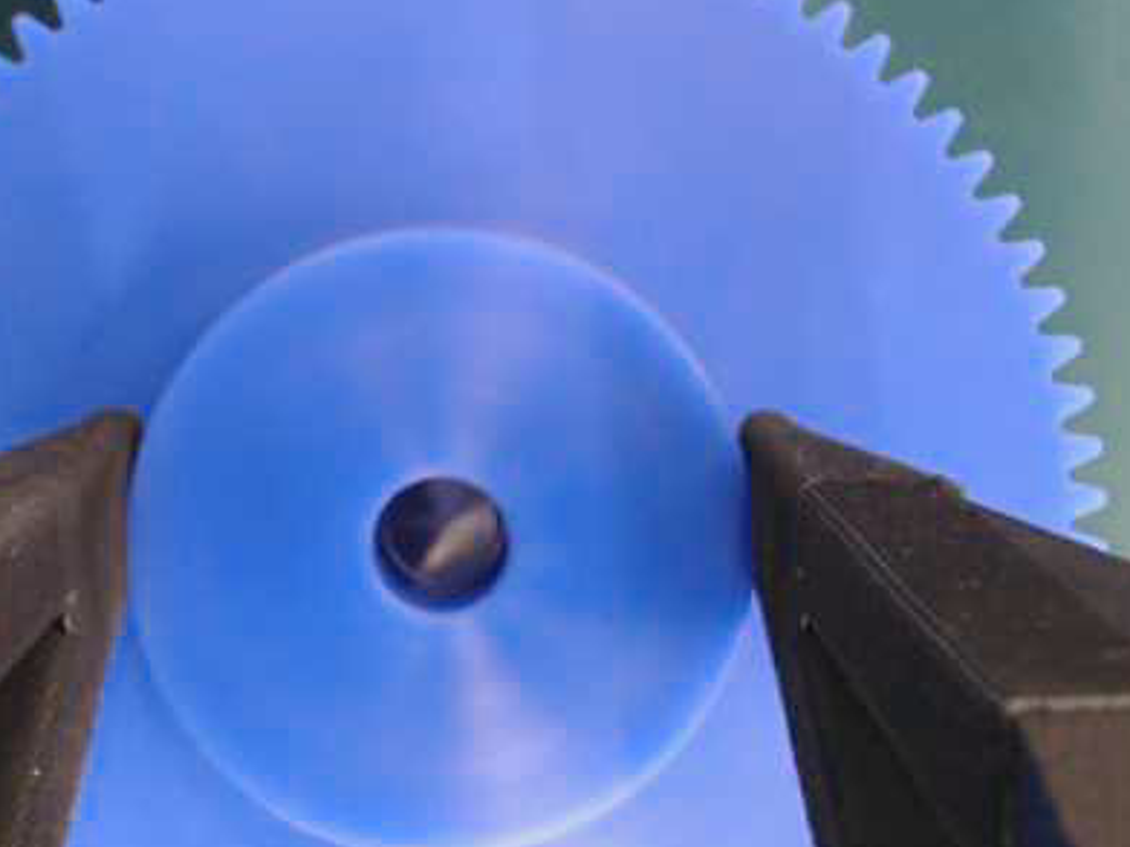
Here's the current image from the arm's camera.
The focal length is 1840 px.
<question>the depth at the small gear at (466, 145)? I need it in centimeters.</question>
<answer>~16.4 centimeters</answer>
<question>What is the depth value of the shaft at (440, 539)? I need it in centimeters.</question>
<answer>~15.6 centimeters</answer>
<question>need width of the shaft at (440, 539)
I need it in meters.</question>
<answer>~0.011 meters</answer>
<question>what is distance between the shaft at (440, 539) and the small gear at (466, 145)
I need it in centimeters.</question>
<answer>~3.5 centimeters</answer>
